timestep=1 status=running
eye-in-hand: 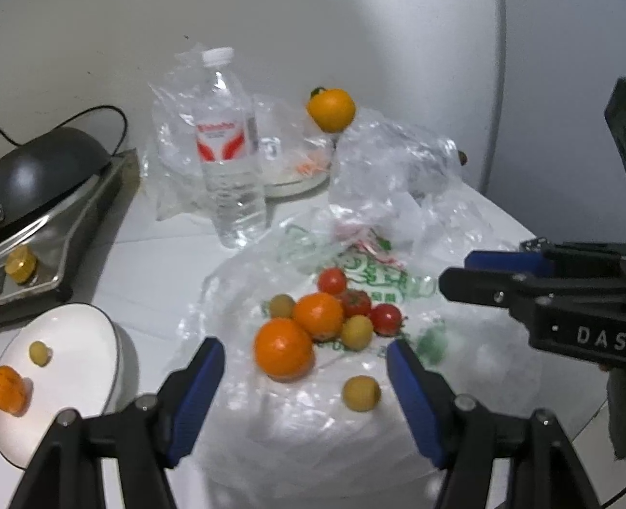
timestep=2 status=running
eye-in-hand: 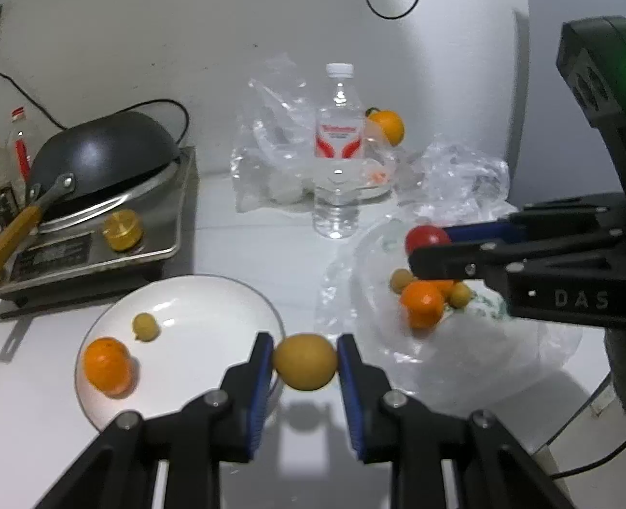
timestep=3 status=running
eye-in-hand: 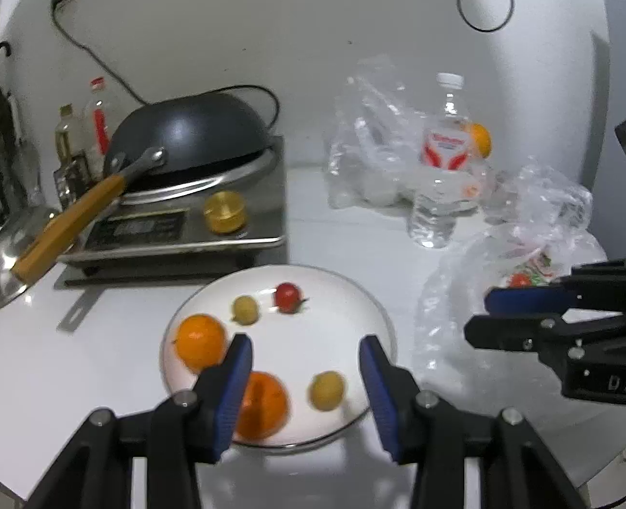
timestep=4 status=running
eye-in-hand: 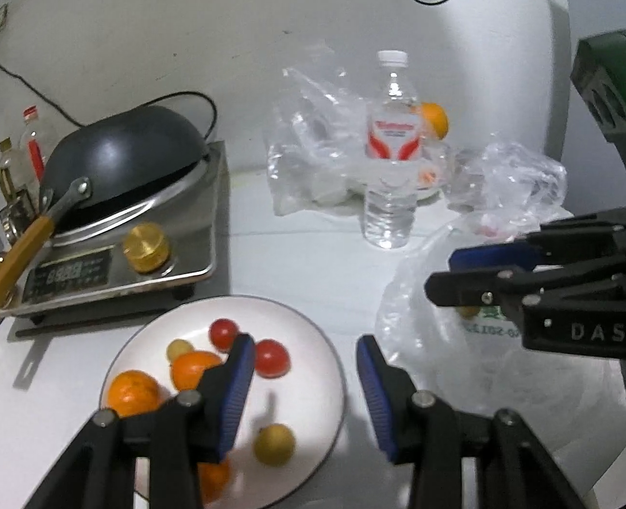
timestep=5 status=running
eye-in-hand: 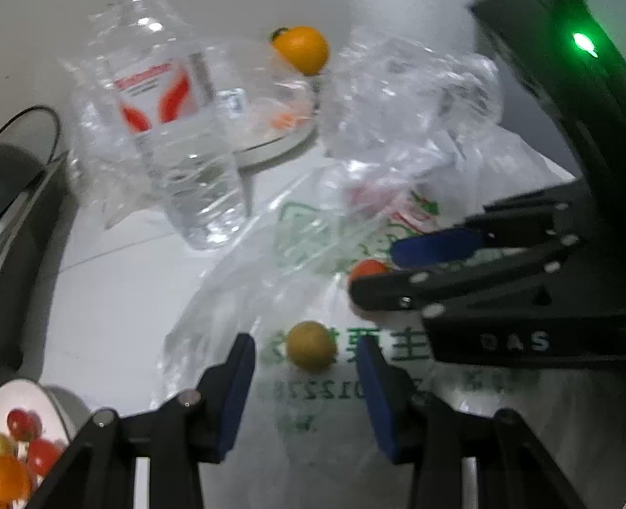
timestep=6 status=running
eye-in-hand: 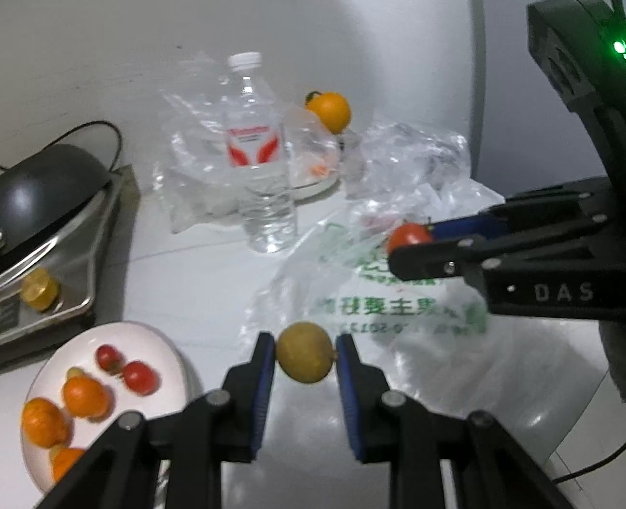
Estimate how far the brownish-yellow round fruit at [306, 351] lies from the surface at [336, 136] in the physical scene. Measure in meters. Best guess: 0.550 m.
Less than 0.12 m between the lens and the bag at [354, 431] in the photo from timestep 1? No.
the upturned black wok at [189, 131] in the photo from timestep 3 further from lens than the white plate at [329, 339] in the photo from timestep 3 Yes.
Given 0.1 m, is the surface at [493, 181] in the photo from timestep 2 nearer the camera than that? No.
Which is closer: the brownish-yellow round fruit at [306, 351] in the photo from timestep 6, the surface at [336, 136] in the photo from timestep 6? Going with the brownish-yellow round fruit at [306, 351] in the photo from timestep 6.
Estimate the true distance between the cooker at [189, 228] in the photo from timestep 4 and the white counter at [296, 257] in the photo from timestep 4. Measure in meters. I get 0.131 m.
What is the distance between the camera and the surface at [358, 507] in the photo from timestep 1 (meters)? It's 0.128 m away.
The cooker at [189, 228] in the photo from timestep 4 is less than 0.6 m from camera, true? Yes.
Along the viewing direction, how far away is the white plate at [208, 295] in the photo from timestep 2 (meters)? 0.265 m or so.
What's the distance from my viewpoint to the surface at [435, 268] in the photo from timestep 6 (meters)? About 0.128 m from the camera.
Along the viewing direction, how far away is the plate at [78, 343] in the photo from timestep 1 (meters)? 0.211 m, roughly.
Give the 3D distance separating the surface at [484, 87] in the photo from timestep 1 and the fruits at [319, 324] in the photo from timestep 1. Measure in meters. Somewhere around 0.867 m.
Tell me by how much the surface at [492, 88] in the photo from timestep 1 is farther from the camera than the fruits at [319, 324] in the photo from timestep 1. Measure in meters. Just about 0.453 m.
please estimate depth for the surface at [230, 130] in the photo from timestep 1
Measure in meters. 0.263 m.
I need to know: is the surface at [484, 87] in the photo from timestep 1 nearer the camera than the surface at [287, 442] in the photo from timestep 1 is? No.
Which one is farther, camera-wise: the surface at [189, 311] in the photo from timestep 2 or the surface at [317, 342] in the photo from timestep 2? The surface at [189, 311] in the photo from timestep 2 lies farther out.
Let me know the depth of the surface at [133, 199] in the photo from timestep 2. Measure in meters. Somewhere near 0.318 m.
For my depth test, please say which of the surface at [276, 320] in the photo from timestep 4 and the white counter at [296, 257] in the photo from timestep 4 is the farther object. Probably the white counter at [296, 257] in the photo from timestep 4.
